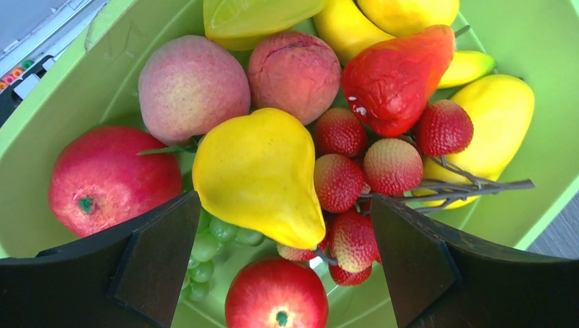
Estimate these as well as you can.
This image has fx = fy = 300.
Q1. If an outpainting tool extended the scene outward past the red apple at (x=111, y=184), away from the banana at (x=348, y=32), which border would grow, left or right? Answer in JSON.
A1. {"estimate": "left"}

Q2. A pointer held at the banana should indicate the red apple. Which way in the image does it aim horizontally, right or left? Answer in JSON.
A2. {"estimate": "left"}

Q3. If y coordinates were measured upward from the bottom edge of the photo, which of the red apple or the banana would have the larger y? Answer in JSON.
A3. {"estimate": "the banana"}

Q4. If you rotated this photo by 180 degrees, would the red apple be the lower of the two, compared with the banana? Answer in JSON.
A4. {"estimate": "no"}

